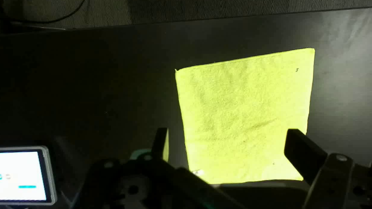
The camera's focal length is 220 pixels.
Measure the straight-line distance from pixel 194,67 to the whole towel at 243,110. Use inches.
Around 6.5 in, point to point.
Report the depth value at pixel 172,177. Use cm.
The depth is 9.1 cm.
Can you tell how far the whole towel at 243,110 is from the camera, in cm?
Looks like 55.8 cm.
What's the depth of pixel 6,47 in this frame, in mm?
It's roughly 579 mm from the lens.
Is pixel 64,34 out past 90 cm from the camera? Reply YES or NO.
NO
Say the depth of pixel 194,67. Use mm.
I'd say 531 mm.
